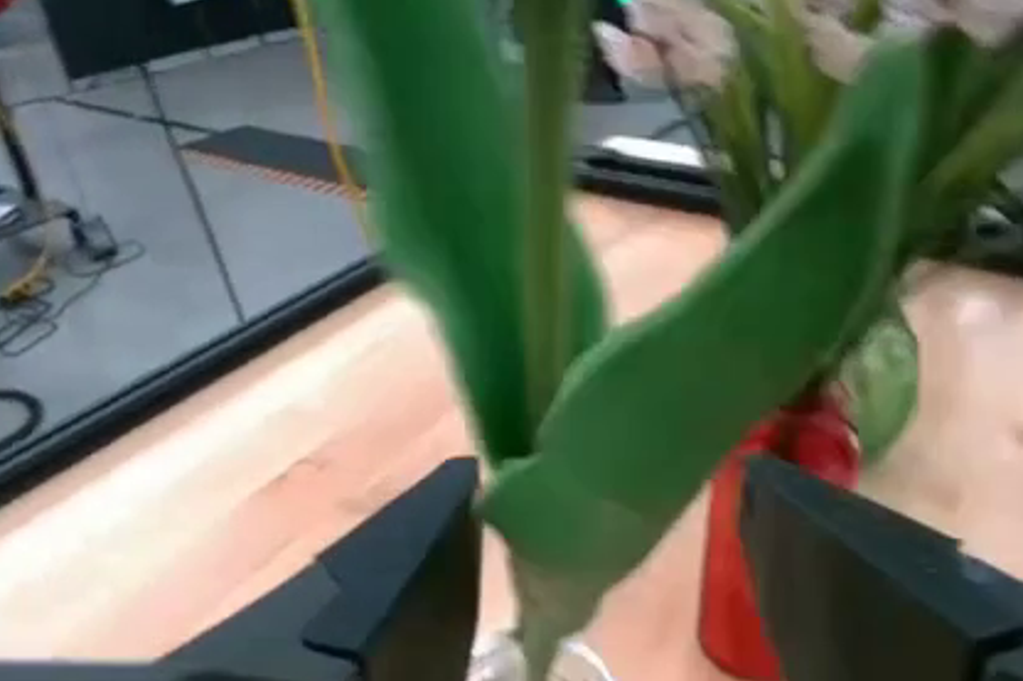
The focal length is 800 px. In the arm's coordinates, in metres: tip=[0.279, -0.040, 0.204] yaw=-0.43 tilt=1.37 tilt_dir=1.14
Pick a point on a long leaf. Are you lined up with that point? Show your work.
Long leaf: at (451, 170)
Spot straight below the gripper: (604, 498)
Error right in the picture ≈ -0.021 m
Error up in the picture ≈ 0.009 m
Picture right, in the arm's axes = (cos(yaw), sin(yaw)) = (cos(-0.43), sin(-0.43)) = (0.909, -0.417)
Picture up, in the arm's axes = (-sin(yaw), cos(yaw)) = (0.417, 0.909)
Move = error right * picture right + error up * picture up = -0.021 * (0.909, -0.417) + 0.009 * (0.417, 0.909) = (-0.015, 0.017) m
New position = tip + move = (0.279, -0.040) + (-0.015, 0.017) = (0.264, -0.023) m
Distance to move = sqrt((-0.015)^2 + 0.017^2) = 0.023 m
Lined up (within 0.02 m)? 0.023 >= 0.02, so no
